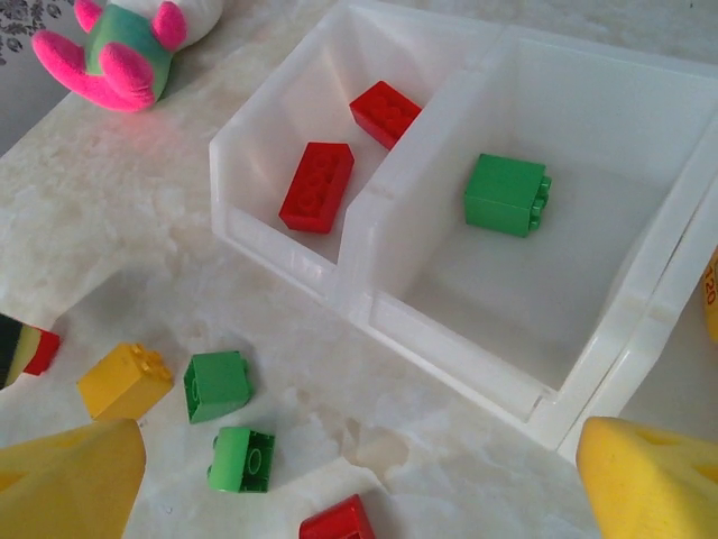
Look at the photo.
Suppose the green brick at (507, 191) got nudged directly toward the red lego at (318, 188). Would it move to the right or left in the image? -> Left
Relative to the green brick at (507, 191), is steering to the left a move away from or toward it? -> Away from
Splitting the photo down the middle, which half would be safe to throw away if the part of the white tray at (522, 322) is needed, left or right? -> Left
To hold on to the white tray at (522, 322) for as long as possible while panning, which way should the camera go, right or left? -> Right
